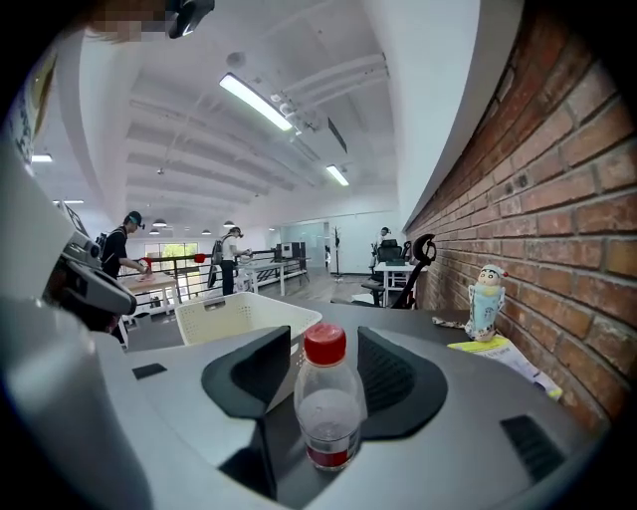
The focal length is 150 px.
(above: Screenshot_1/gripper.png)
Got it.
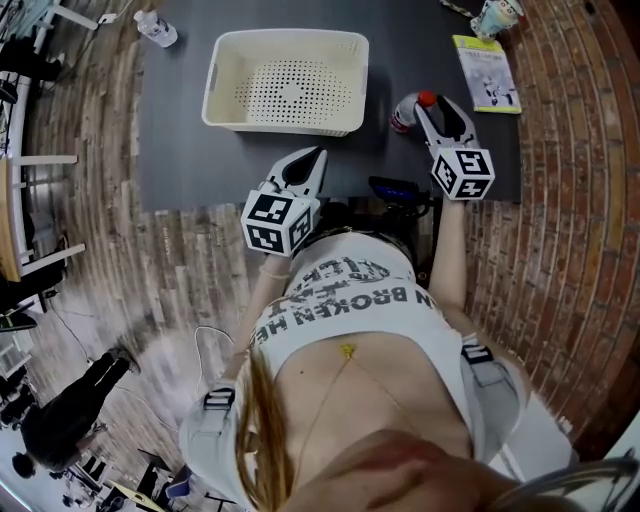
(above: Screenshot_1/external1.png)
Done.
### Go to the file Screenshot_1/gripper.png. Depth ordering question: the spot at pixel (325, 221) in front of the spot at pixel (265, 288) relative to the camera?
No.

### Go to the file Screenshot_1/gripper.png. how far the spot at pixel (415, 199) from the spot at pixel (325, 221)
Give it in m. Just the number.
4.33

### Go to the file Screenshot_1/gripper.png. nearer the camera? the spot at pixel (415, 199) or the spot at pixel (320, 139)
spot at pixel (415, 199)

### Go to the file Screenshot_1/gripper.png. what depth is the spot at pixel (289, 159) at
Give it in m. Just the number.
3.71

